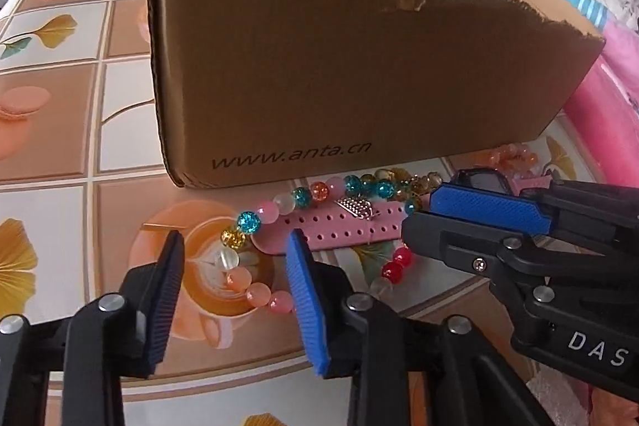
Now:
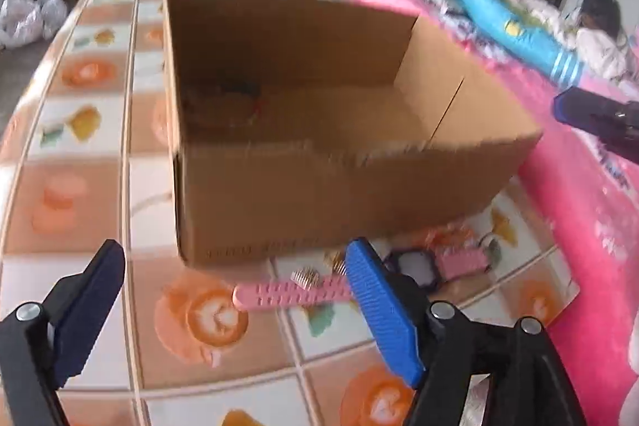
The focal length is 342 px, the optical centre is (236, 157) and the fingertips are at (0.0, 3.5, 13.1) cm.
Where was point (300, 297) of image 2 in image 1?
[350, 230]
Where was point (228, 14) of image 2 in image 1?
out of view
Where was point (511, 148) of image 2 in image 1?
[583, 46]
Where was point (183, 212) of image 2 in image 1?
[166, 68]
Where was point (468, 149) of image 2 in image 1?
[552, 23]
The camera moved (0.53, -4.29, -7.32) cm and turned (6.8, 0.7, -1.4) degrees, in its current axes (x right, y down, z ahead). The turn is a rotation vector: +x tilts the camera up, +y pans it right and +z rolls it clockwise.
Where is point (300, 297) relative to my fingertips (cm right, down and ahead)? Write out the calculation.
Match in image 1: (350, 230)
Lens distortion: small
With the camera's turn undone = (350, 230) rotated by (-6.8, -0.7, 1.4) degrees = (347, 276)
Shift in x = 347 − 300 = 47 px
Pixels from centre = 347 − 236 = 111 px
Depth = (focal length × move right − pixels from centre × move ahead) / shift = (342 × 0.53 − 111 × (-7.32)) / 47 = (181.26 − (-812.52)) / 47 = 993.78 / 47 = 21.1 cm
Right of the camera ≈ 4.3 cm
Down from the camera ≈ 9.3 cm
From the fingertips = (right, down, depth) − fingertips = (4.3, 9.3, 21.1) − (0.0, 3.5, 13.1) = (4.3, 5.8, 8.0) cm
Would closing now pinch that exact spot? no
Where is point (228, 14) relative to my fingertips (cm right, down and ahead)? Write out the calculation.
Match in image 1: out of view, so can't triangulate
Depth by eye ≈ 32.6 cm
Right of the camera ≈ -0.8 cm
Down from the camera ≈ -14.5 cm
From the fingertips = (right, down, depth) − fingertips = (-0.8, -14.5, 32.6) − (0.0, 3.5, 13.1) = (-0.8, -18.0, 19.5) cm
Would closing now pinch that exact spot? no
